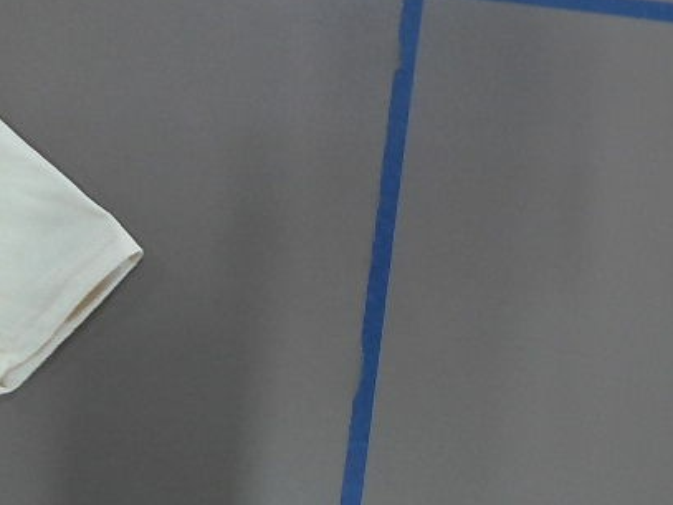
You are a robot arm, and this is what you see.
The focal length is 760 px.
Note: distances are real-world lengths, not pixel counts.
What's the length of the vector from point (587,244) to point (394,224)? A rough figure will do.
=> approximately 9 cm
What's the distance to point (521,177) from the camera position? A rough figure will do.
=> approximately 37 cm
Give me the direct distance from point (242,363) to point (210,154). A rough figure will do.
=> approximately 10 cm
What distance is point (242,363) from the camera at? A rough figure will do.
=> approximately 37 cm
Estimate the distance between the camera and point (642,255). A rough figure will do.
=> approximately 37 cm
